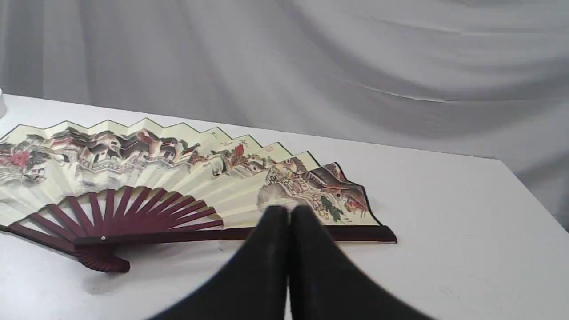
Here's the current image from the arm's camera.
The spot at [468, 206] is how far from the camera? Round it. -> 0.54 m
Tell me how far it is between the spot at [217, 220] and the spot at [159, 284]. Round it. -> 0.10 m
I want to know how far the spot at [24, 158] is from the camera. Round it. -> 0.51 m
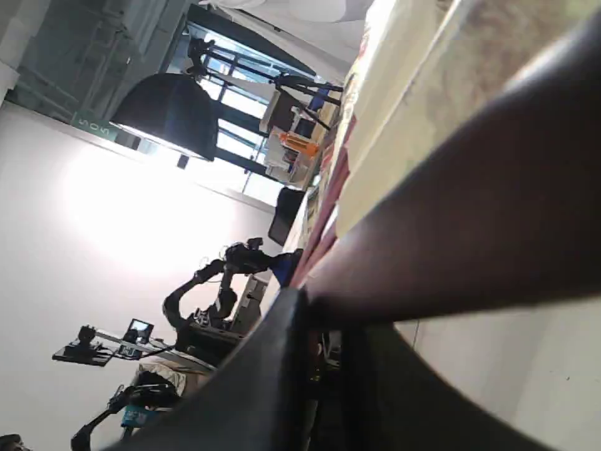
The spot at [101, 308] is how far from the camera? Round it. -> 4.25 m
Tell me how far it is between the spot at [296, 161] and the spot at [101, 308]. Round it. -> 1.91 m
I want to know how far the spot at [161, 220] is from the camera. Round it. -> 4.46 m
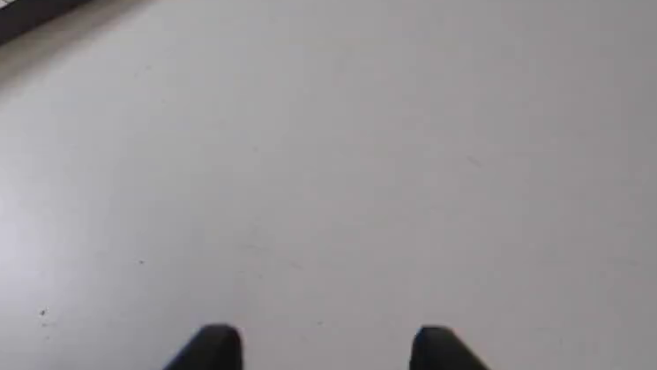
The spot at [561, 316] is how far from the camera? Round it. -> 0.35 m
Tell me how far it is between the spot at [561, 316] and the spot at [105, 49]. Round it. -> 0.27 m
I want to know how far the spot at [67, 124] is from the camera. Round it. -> 0.40 m
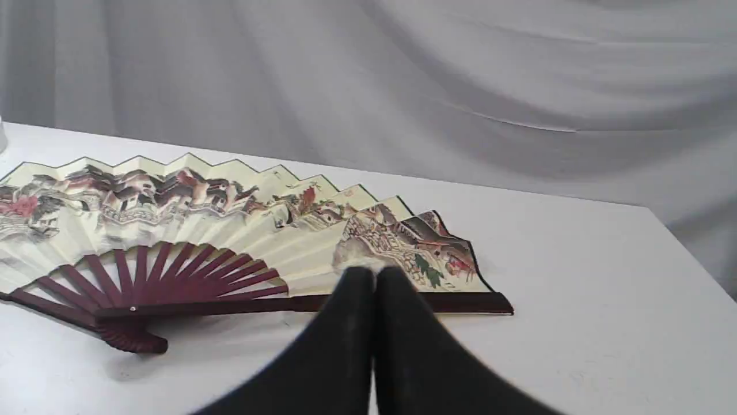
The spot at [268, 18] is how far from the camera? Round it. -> 1.31 m
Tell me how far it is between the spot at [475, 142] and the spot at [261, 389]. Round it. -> 1.39 m
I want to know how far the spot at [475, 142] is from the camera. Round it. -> 1.42 m
